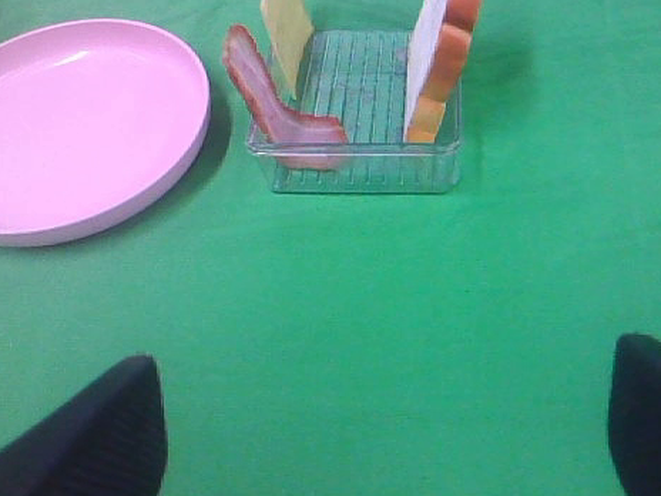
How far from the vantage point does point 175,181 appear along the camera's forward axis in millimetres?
472

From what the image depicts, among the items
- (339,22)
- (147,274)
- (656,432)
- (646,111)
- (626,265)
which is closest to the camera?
(656,432)

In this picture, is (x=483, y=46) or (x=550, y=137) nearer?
(x=550, y=137)

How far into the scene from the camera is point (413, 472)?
1.151ft

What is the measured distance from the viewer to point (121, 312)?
0.428 metres

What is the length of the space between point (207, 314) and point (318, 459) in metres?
0.110

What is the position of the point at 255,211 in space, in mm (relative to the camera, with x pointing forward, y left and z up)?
(462, 48, 24)

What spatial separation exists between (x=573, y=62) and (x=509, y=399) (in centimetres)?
27.7

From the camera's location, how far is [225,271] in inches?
17.19

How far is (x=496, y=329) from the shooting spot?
391 millimetres

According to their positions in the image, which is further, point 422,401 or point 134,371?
point 422,401

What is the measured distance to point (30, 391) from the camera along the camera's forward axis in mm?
404

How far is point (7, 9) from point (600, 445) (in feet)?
1.902

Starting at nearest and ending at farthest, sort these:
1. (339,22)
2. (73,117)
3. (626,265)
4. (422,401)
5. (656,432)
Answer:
(656,432) < (422,401) < (626,265) < (73,117) < (339,22)

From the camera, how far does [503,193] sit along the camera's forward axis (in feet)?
1.472

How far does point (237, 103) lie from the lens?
0.527 m

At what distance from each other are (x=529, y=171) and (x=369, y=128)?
11.5 centimetres

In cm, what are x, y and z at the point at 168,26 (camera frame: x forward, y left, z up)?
(59.1, 13.3, 18.3)

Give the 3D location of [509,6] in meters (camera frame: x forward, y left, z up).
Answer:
(0.563, -0.145, 0.196)

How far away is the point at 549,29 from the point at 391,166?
0.661 ft

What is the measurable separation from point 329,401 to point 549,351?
4.72 inches

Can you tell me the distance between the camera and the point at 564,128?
18.76 inches

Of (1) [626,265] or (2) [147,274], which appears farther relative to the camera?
(2) [147,274]
